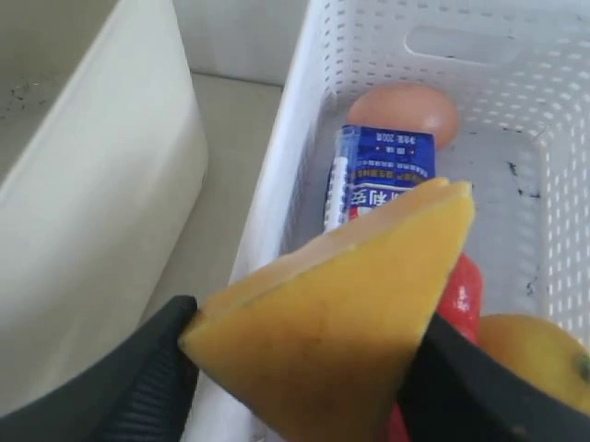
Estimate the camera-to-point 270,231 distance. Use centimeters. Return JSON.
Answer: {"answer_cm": 17.4}
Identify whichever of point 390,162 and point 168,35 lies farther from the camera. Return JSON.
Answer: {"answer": "point 390,162"}
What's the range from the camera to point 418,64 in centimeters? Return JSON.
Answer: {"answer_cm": 23.4}
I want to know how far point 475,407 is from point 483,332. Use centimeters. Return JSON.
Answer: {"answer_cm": 10.4}
